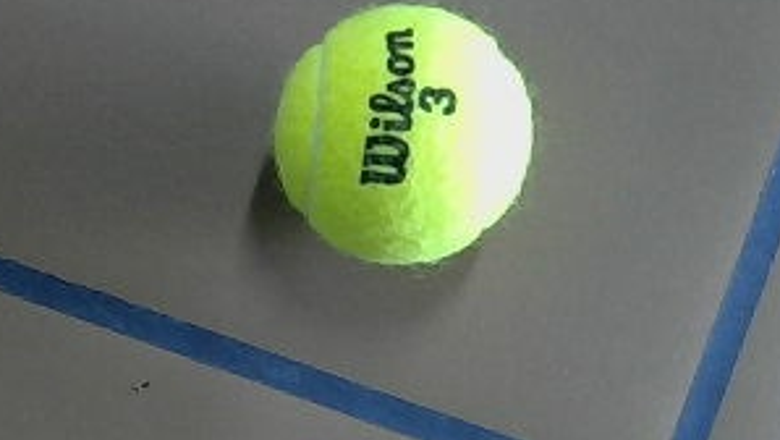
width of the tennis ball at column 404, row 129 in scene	2.5 inches
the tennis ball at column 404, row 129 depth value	11.6 inches
